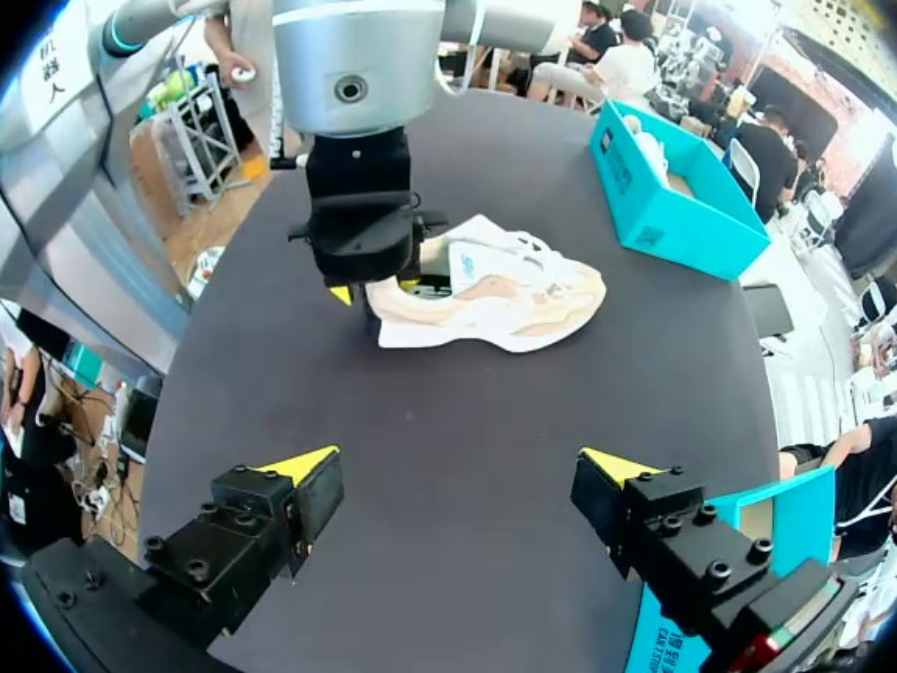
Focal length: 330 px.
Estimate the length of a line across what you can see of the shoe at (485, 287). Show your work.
Actual size ≈ 13.2 cm
Opposite edges: (483, 340), (488, 220)
Size in pixels = √((488 − 483)² + (340 − 220)²) = 120 px
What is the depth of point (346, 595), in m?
0.241
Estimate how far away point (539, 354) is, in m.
0.387
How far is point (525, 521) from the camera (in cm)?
29.8
